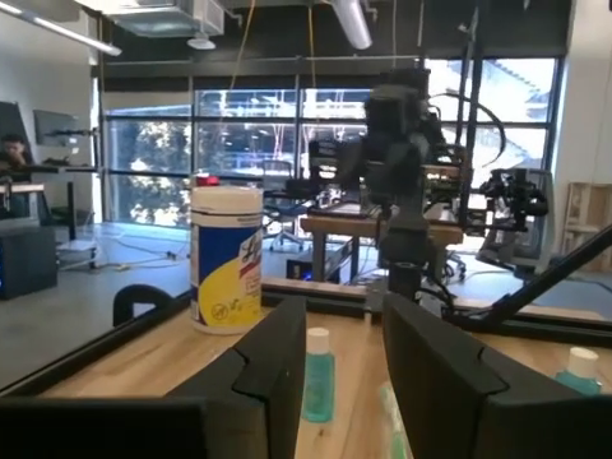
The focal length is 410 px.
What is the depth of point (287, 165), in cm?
483.1
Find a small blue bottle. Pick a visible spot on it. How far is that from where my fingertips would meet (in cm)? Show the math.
Where the fingertips would meet: pixel (349, 305), depth ≈ 11.0 cm
Small blue bottle: pixel (318, 389), depth ≈ 40.3 cm
Ahead = object depth - fingertip depth = 40.3 - 11.0 = 29.3 cm
Right of the fingertips ≈ -0.3 cm
Down from the fingertips ≈ 13.4 cm
Straight-line distance = √(ahead² + right² + down²) = √(29.3² + (-0.3)² + 13.4²) = 32.2 cm
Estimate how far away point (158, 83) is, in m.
5.082
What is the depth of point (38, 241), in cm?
336.2
